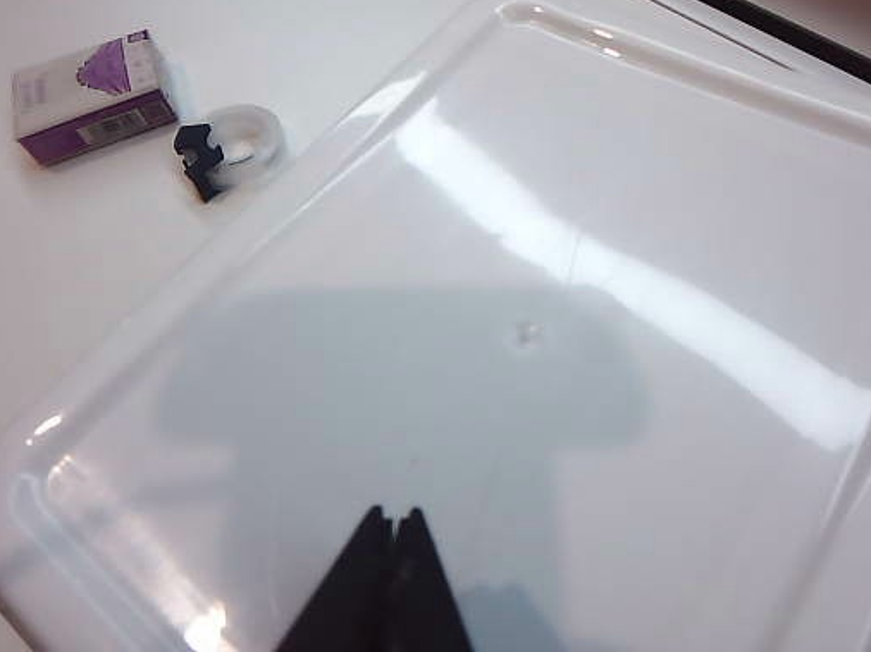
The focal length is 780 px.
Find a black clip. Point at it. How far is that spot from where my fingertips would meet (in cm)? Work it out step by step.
Where the fingertips would meet: pixel (397, 541), depth ~ 9.6 cm
Black clip: pixel (191, 140), depth ~ 38.6 cm
Ahead = object depth - fingertip depth = 38.6 - 9.6 = 29.0 cm
Right of the fingertips ~ -12.8 cm
Down from the fingertips ~ -8.5 cm
Distance = sqrt(ahead**2 + right**2 + down**2) = sqrt(29.0**2 + (-12.8)**2 + (-8.5)**2) = 32.8 cm
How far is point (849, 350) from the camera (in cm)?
15.0
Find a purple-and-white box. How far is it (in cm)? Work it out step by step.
Pixel: (95, 97)
Opposite edges: (15, 124), (158, 76)
Apparent size = sqrt((158 - 15)**2 + (124 - 76)**2) = 151 px
True size ~ 7.4 cm
Depth = focal length * true size / apparent size = 780 * 7.4 / 151 = 38.2 cm
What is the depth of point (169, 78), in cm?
44.4
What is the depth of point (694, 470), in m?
0.14
